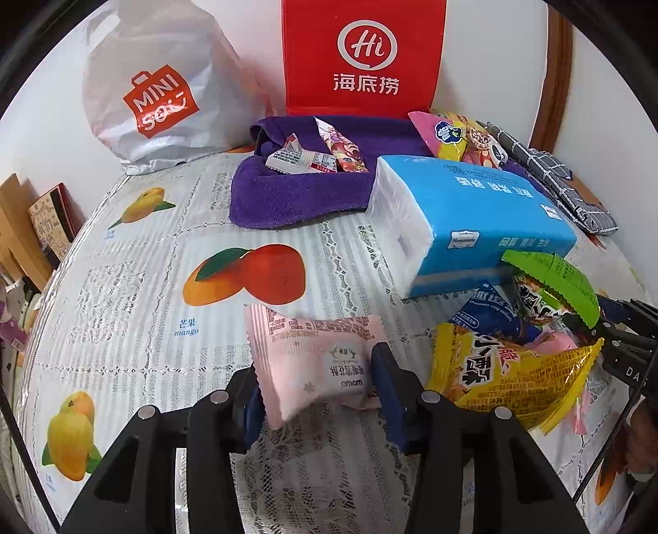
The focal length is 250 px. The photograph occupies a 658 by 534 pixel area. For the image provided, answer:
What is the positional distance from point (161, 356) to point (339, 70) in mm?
376

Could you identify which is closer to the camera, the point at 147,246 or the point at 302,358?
the point at 302,358

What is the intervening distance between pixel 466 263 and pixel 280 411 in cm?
11.8

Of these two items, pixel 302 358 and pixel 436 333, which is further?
pixel 436 333

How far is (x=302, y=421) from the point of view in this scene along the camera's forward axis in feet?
0.336

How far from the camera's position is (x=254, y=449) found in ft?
0.300

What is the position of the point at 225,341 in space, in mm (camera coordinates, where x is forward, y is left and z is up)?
(128, 53, -30)

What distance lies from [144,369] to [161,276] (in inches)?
2.82

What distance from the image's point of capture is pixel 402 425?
0.066 m

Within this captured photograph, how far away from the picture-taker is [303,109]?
294 millimetres

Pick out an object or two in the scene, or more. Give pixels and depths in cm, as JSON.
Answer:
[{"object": "pink packet", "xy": [313, 362], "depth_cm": 9.5}]

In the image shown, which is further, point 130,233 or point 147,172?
point 147,172

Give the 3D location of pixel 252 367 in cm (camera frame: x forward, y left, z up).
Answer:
(9.4, 2.9, -3.3)

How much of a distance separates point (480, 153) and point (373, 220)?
0.139 metres

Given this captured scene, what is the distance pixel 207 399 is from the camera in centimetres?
7.2

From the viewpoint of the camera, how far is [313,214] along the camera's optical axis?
18.0cm

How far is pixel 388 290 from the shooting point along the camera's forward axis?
152 mm

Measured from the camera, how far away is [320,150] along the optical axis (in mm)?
278
